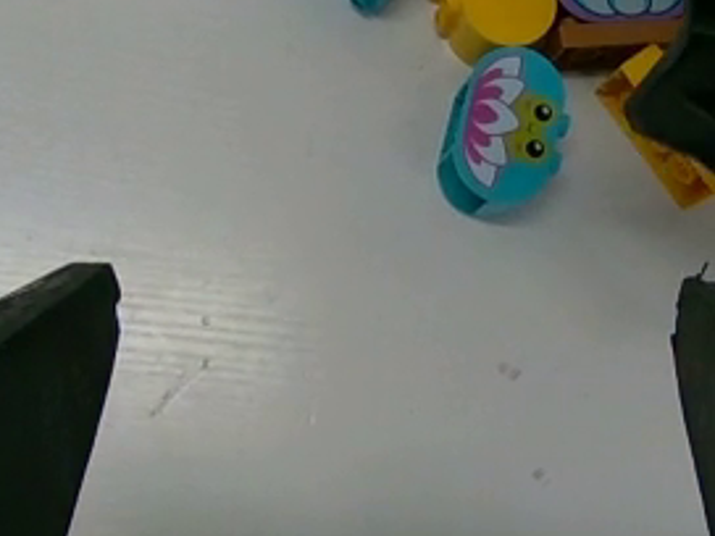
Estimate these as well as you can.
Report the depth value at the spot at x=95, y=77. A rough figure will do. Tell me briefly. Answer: It's roughly 16 inches from the lens.
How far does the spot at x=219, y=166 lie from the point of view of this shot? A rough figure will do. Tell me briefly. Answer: 16 inches, roughly.
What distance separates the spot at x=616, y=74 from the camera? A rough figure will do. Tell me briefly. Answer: About 16 inches.
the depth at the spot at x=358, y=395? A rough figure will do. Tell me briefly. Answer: The spot at x=358, y=395 sits about 16 inches away.
